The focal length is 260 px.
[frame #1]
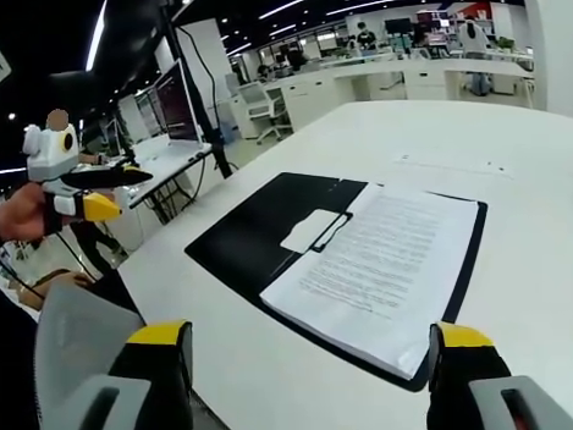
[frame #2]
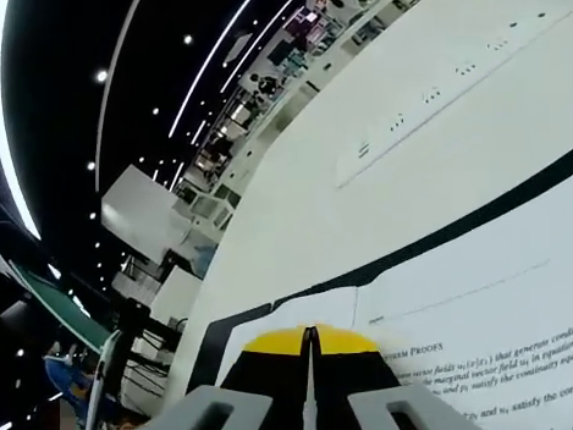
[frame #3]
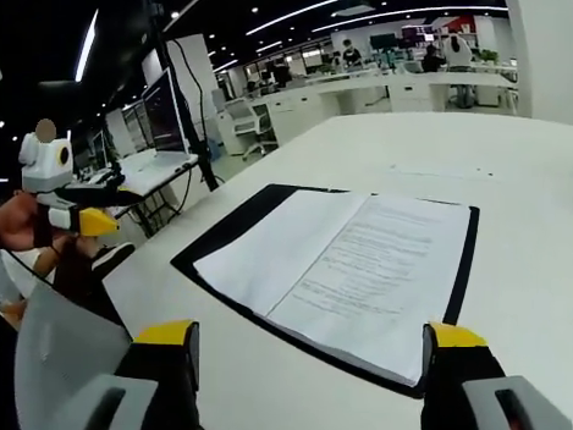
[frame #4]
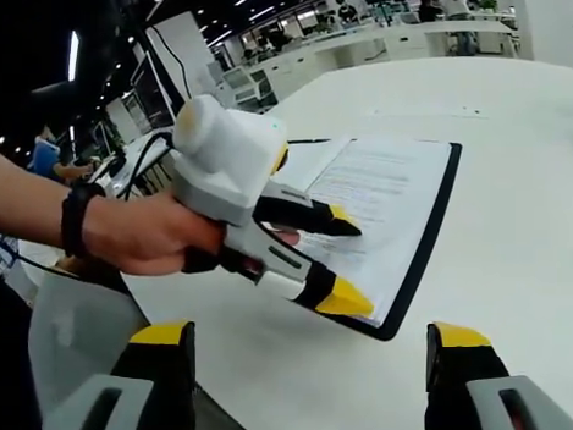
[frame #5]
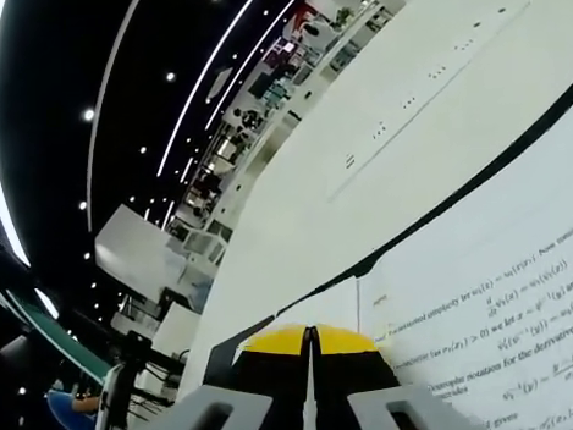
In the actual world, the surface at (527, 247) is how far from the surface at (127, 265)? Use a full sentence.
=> The segment joining the surface at (527, 247) and the surface at (127, 265) has a length of 468.2 centimetres.
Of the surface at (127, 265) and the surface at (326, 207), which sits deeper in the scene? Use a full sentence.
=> Between the surface at (127, 265) and the surface at (326, 207), the more distant from the lens is the surface at (127, 265).
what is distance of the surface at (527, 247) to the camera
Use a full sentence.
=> Seen from the camera, the surface at (527, 247) lies at a depth of 5.3 centimetres.
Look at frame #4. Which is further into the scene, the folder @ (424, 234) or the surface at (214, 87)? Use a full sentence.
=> When the folder @ (424, 234) and the surface at (214, 87) are compared by camera distance, the farther is the surface at (214, 87).
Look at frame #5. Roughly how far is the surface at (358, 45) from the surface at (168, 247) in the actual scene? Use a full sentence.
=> The surface at (358, 45) and the surface at (168, 247) sit about 457.1 centimetres from each other.
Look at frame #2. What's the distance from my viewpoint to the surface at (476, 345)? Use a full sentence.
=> From the lens, the surface at (476, 345) is about 5.8 centimetres away.
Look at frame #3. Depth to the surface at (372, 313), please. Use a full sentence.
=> The surface at (372, 313) has a depth from the camera of 25.1 centimetres.
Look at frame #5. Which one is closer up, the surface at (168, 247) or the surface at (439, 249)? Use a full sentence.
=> Of the surface at (168, 247) and the surface at (439, 249), the camera is closer to the surface at (439, 249).
